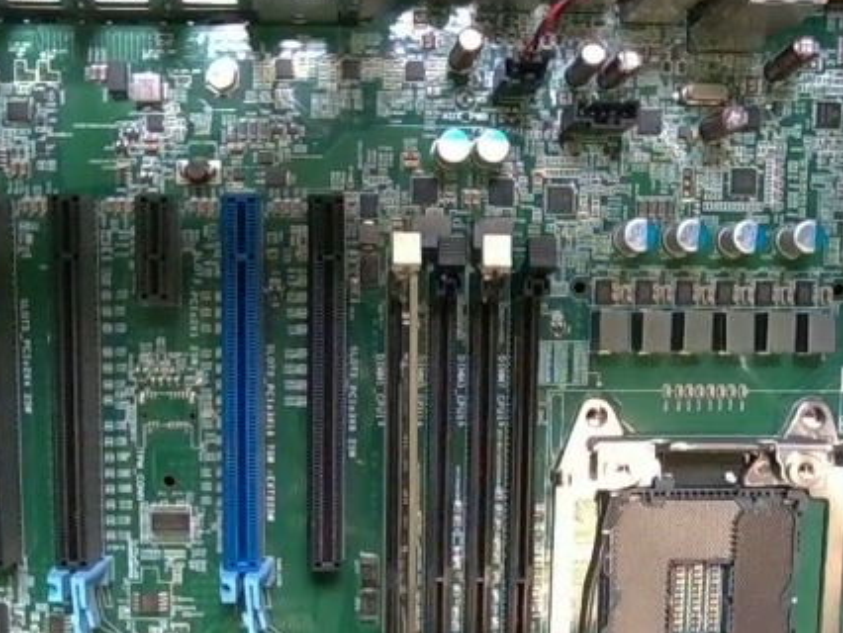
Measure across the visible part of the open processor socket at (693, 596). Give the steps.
True span ≈ 7.8 cm
Edge pixels: (550, 594), (841, 600)
Apparent span = √((841 − 550)² + (600 − 594)²) = 291 px
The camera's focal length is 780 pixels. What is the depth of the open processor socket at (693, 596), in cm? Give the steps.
Distance from the camera = focal length × true span / apparent span = 780 × 7.8 / 291 = 20.9 cm
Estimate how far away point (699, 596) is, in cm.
20.1
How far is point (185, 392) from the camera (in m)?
0.20
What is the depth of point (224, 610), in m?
0.20
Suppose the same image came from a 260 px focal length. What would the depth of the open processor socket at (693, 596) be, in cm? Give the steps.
Distance from the camera = focal length × true span / apparent span = 260 × 7.8 / 291 = 7.0 cm
